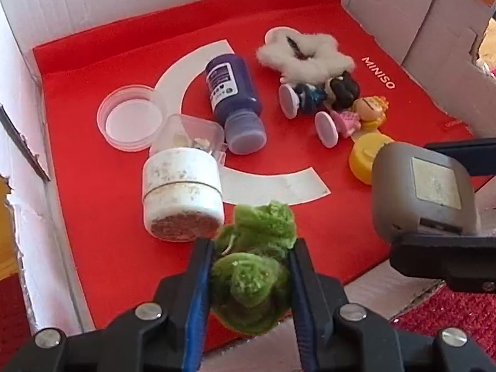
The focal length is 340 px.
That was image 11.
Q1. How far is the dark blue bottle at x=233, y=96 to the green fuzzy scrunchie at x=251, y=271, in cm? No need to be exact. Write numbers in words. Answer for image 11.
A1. Eleven centimetres

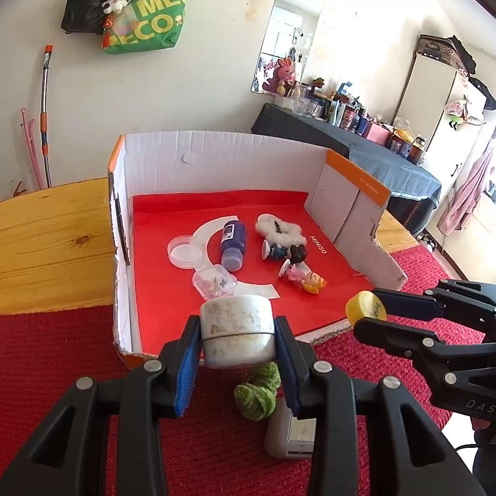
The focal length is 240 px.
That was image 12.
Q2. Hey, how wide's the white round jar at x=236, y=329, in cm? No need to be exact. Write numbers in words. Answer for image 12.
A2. Three centimetres

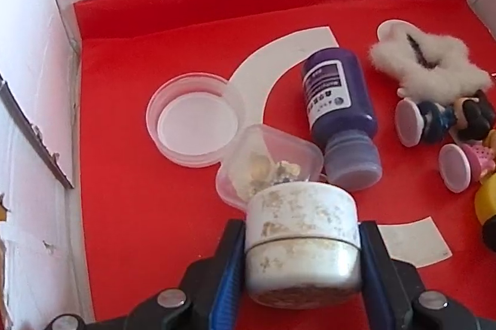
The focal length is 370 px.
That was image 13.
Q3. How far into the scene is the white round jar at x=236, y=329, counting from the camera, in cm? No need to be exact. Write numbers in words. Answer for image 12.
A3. Ten centimetres

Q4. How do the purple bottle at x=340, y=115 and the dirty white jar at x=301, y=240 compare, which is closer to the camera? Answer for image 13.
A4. The dirty white jar

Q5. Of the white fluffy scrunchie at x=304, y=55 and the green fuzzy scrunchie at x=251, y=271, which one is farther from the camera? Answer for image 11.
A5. The white fluffy scrunchie

